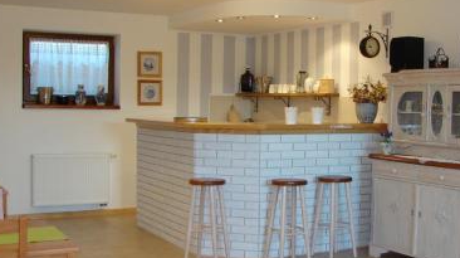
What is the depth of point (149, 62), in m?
8.12
